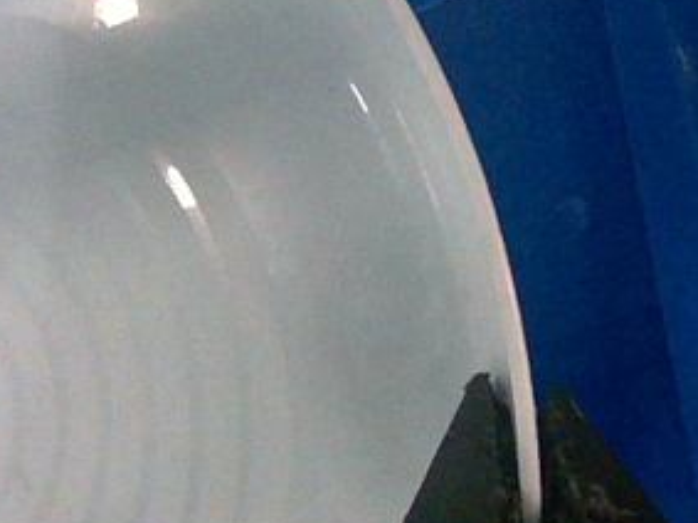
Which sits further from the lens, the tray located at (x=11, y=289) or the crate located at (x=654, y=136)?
My answer is the crate.

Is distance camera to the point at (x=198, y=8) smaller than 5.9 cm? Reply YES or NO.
NO

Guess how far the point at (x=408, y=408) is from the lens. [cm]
It's roughly 11 cm from the lens.

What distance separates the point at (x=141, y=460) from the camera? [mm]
Its depth is about 127 mm.

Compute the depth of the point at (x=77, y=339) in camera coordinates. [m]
Estimated at 0.13 m.

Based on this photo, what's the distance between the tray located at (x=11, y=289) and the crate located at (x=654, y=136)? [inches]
They're about 5 in apart.

